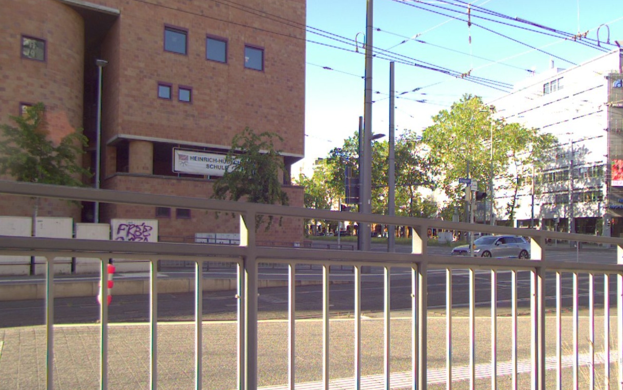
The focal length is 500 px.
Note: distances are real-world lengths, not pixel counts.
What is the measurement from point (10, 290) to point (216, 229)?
2144cm

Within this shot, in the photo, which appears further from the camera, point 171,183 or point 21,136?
point 171,183

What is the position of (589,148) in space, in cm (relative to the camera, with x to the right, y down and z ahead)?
(3795, -608, 6825)

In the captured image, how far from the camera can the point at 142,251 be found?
1358cm

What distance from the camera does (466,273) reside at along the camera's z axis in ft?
52.5

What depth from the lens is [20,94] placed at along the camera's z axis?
2599cm

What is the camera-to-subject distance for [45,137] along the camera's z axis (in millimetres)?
21733

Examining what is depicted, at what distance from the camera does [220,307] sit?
8.61m

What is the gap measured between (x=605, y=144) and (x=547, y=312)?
227ft

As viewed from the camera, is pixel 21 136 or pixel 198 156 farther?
pixel 198 156

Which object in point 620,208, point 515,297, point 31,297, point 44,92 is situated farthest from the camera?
point 620,208

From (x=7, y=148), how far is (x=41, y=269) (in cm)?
1077

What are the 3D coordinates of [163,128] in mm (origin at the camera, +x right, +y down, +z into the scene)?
(-8623, -3656, 29750)

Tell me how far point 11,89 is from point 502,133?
55.6 m

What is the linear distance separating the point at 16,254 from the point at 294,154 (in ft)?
79.8

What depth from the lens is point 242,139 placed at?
86.4 feet

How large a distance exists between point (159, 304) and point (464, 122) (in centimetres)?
6194

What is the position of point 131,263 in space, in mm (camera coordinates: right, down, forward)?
(-4787, 1763, 13443)

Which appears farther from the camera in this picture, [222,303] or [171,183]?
[171,183]

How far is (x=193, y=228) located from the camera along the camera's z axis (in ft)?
99.9

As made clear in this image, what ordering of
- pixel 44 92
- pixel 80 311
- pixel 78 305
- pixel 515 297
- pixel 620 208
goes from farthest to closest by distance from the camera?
pixel 620 208 > pixel 44 92 > pixel 515 297 > pixel 78 305 > pixel 80 311

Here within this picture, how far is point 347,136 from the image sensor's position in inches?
2857

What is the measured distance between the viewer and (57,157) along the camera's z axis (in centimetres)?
2217
